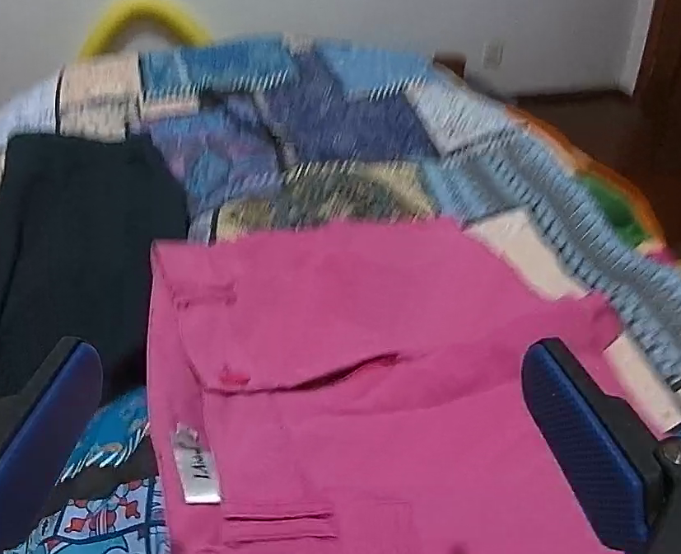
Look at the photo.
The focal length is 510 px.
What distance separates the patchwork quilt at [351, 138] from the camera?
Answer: 67.2 cm
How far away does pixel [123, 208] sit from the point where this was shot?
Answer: 45.4 cm
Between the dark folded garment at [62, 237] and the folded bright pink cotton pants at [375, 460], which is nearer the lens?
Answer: The folded bright pink cotton pants
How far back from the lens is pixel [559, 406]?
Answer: 9.8 cm
